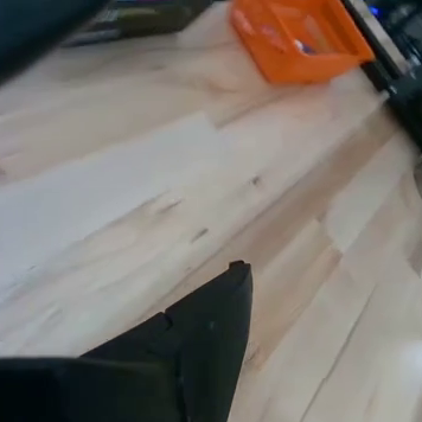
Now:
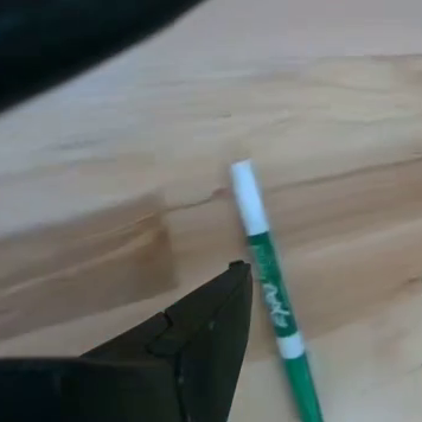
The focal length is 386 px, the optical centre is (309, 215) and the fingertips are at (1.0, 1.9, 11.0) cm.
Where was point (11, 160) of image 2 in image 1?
out of view
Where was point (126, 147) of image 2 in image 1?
out of view
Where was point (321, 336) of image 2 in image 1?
out of view
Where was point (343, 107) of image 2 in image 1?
[108, 272]
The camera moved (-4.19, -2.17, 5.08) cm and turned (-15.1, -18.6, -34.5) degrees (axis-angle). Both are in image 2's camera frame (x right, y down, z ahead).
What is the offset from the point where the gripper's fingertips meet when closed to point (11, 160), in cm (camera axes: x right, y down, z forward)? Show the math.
Match in image 1: out of view, so can't triangulate
Estimated depth: about 12.3 cm
Right of the camera: about -9.7 cm
Down from the camera: about -1.8 cm
From the fingertips = (right, down, depth) - fingertips = (-9.7, -1.8, 12.3) - (1.0, 1.9, 11.0) = (-10.7, -3.7, 1.3) cm
Is that point where the fingertips would close? no
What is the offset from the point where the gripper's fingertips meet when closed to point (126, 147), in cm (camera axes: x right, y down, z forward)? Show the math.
Match in image 1: out of view, so can't triangulate
Estimated depth: about 13.9 cm
Right of the camera = (x - centre x) * depth / focal length = (126 - 309) * 13.9 / 386 = -6.6 cm
Down from the camera = (y - centre y) * depth / focal length = (147 - 215) * 13.9 / 386 = -2.4 cm
From the fingertips = (right, down, depth) - fingertips = (-6.6, -2.4, 13.9) - (1.0, 1.9, 11.0) = (-7.6, -4.3, 2.9) cm
Is that point where the fingertips would close? no
